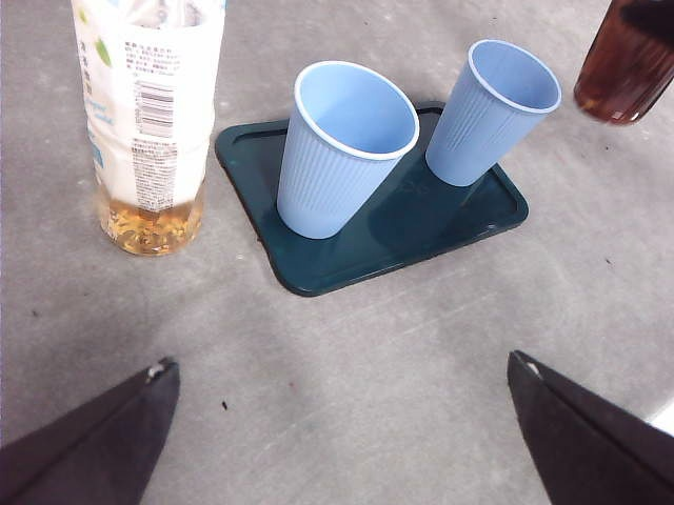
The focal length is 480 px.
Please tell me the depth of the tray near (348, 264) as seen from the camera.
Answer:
I'd say 36.8 centimetres.
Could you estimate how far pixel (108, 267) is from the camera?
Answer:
Around 31.1 centimetres.
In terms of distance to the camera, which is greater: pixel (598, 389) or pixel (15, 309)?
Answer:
The more distant is pixel (598, 389).
